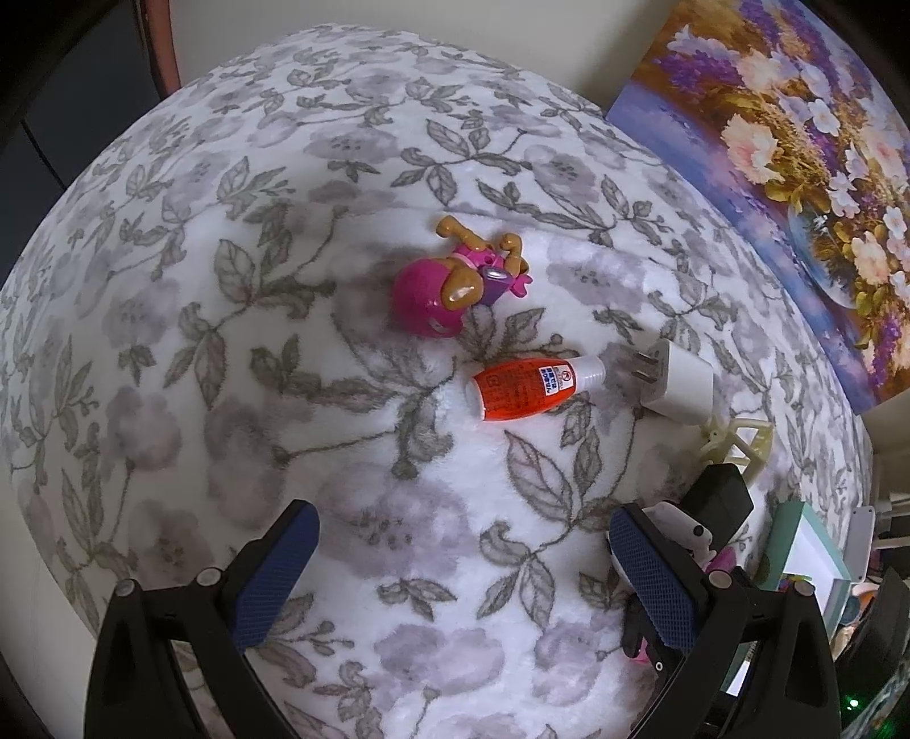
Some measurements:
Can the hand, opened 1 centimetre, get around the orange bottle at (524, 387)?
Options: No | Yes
No
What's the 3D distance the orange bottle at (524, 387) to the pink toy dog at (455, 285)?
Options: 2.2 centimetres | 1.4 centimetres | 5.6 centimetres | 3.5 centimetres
5.6 centimetres
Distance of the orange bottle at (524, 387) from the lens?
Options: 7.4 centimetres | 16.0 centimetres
16.0 centimetres
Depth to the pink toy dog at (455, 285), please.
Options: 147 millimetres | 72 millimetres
147 millimetres
